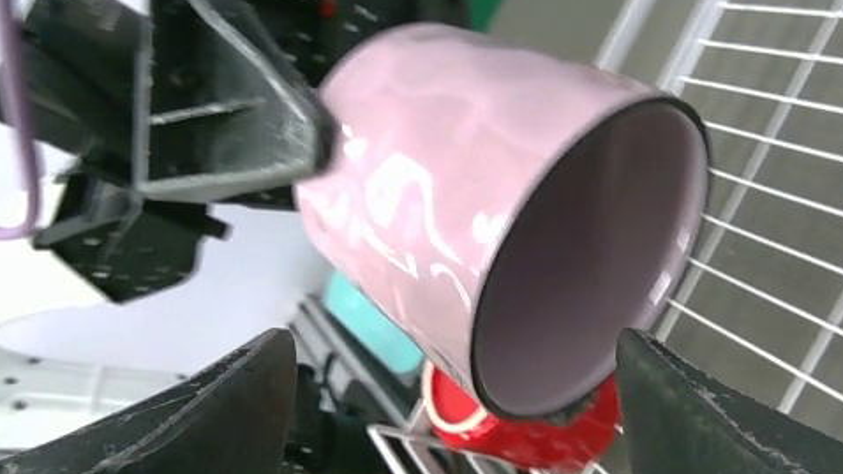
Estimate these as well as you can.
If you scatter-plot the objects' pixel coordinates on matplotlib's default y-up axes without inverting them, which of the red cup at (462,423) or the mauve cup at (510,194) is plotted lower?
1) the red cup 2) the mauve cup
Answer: 2
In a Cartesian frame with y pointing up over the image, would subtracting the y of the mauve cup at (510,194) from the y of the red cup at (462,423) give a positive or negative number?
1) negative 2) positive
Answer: 1
